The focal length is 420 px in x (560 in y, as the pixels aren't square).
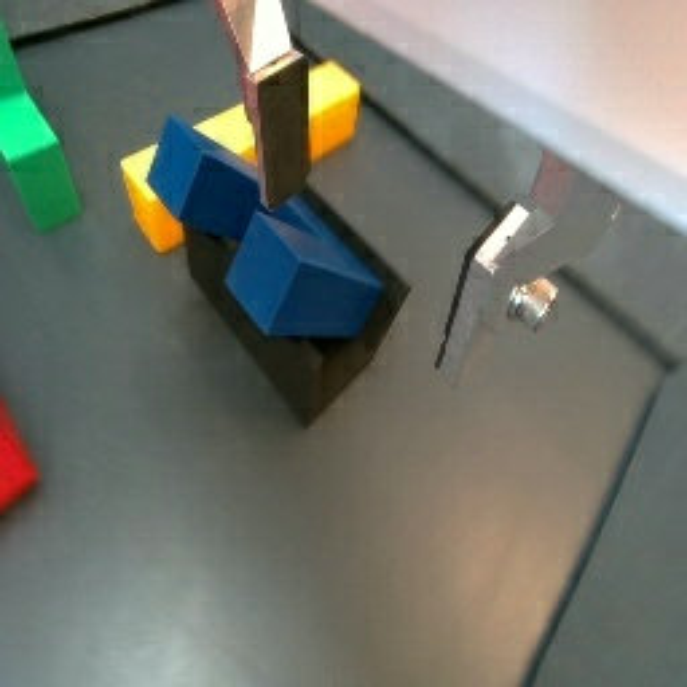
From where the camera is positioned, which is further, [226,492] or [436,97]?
[436,97]

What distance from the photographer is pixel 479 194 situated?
1.217ft

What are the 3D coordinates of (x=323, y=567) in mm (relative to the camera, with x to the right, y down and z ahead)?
(-6, 85, 214)

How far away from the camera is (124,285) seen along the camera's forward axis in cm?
27.8

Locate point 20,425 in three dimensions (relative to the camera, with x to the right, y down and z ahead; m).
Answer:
(-0.171, 0.032, 0.225)

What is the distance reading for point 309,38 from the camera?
447 millimetres

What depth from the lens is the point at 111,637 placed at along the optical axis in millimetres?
187

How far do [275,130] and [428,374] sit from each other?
16.9 centimetres

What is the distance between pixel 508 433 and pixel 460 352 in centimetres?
16.6

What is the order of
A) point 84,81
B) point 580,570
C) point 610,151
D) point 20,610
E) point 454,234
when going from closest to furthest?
point 610,151 → point 20,610 → point 580,570 → point 454,234 → point 84,81

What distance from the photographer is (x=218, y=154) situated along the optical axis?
0.22 metres

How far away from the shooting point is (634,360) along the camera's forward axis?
12.24 inches

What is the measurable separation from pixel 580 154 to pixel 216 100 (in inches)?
15.33

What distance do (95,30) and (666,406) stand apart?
1.808ft

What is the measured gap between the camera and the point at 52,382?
239mm

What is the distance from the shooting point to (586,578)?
219mm

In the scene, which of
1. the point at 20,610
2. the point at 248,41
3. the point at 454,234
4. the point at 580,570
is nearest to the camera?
the point at 248,41

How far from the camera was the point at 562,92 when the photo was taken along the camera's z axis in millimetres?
62

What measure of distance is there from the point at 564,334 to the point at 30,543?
34.7cm

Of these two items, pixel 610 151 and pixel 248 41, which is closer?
pixel 610 151

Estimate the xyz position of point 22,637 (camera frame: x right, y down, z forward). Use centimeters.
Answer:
(-13.7, 9.6, 18.3)

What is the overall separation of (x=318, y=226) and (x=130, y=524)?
0.540 feet

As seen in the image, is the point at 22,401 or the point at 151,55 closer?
the point at 22,401
